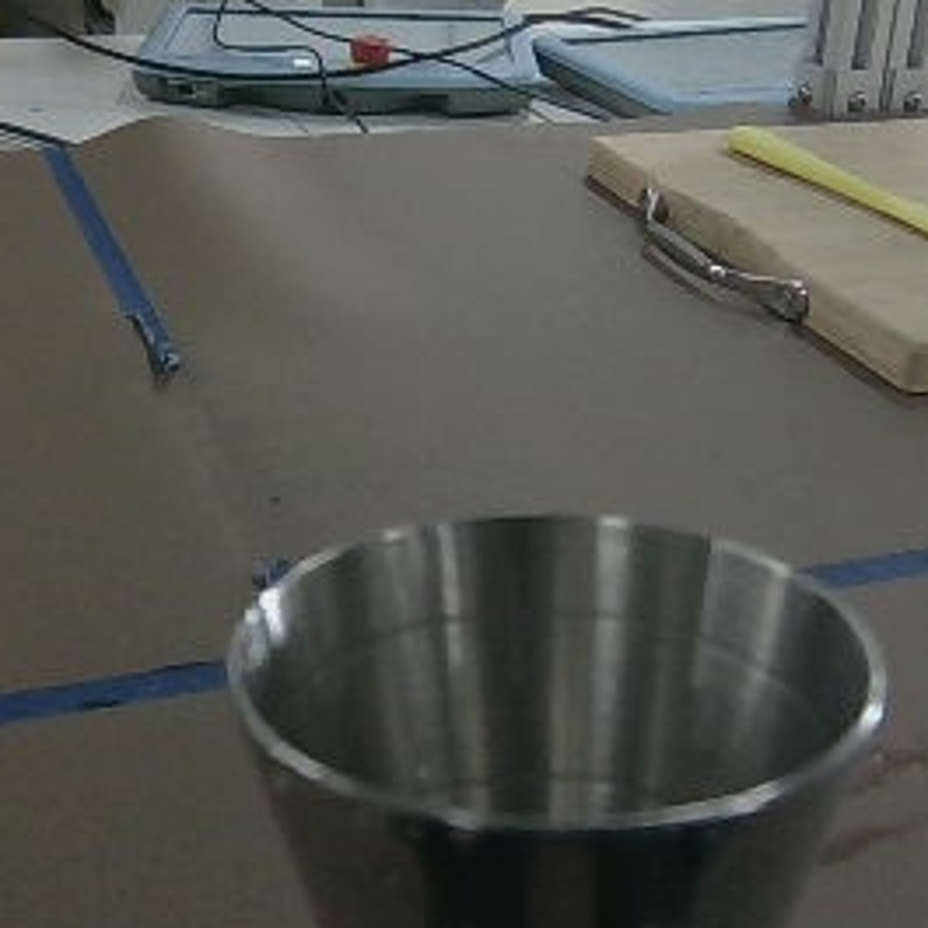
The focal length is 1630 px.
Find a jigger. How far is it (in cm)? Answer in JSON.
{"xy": [555, 747], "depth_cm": 18.1}
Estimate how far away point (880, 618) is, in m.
0.379
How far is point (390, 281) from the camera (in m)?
0.570
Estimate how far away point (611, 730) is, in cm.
18.0
